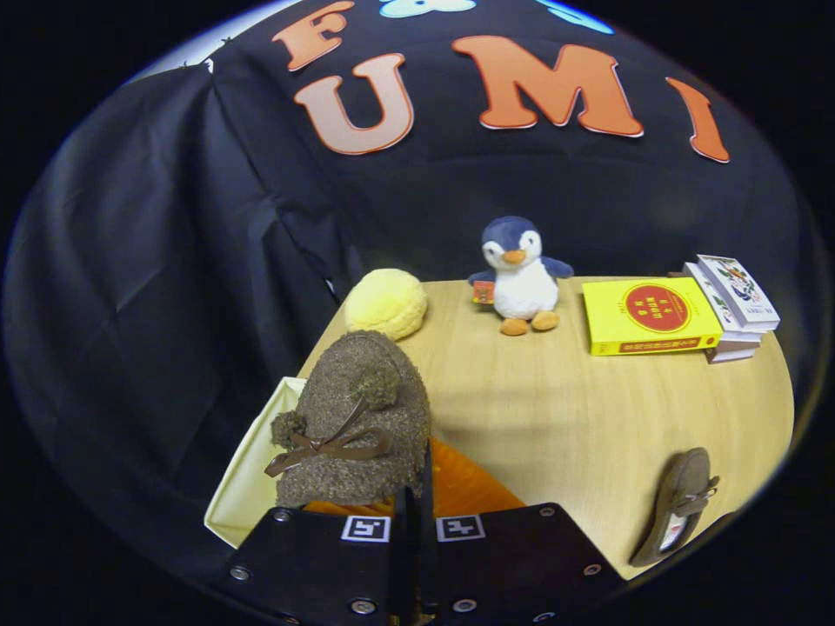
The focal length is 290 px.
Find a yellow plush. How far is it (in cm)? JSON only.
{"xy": [386, 302], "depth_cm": 50.7}
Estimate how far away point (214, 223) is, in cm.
63.8
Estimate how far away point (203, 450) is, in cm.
53.8
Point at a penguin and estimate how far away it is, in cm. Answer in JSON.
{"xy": [518, 276], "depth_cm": 45.7}
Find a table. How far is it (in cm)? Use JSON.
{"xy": [564, 417], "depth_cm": 35.3}
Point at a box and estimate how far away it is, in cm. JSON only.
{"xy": [246, 487], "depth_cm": 23.2}
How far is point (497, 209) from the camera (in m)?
0.60
